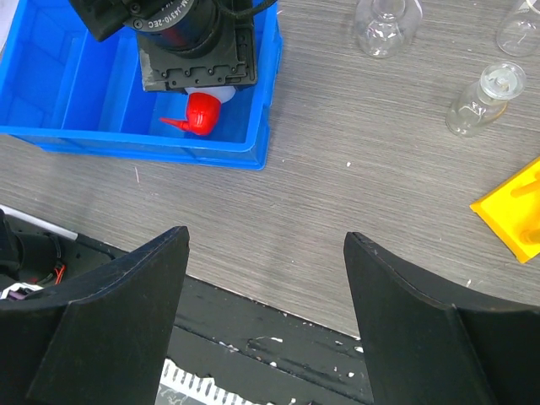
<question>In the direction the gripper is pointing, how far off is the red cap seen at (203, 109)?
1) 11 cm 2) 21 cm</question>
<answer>2</answer>
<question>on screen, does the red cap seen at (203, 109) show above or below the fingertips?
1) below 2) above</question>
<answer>2</answer>
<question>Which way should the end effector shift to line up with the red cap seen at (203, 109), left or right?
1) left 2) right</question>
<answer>1</answer>
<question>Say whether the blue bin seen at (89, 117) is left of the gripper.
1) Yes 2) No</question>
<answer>1</answer>
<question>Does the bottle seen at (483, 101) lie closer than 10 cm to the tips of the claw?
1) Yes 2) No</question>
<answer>2</answer>
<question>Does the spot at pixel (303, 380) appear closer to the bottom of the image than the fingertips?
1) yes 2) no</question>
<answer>1</answer>
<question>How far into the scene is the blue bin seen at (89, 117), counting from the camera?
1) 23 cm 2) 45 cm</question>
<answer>2</answer>
